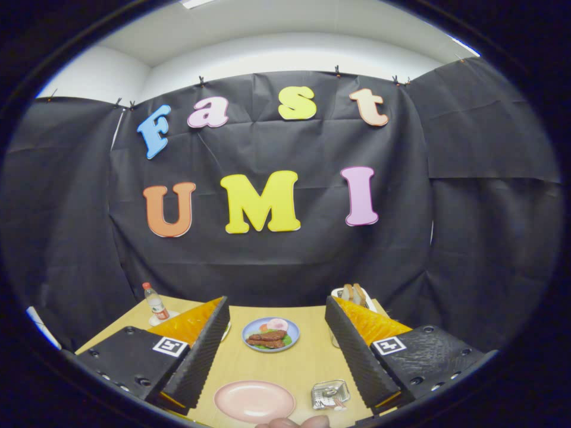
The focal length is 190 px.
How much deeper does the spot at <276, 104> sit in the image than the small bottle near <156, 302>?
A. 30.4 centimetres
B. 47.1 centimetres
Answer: A
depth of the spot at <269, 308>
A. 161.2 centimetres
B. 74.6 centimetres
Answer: B
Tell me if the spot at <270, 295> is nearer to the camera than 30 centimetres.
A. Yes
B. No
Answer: B
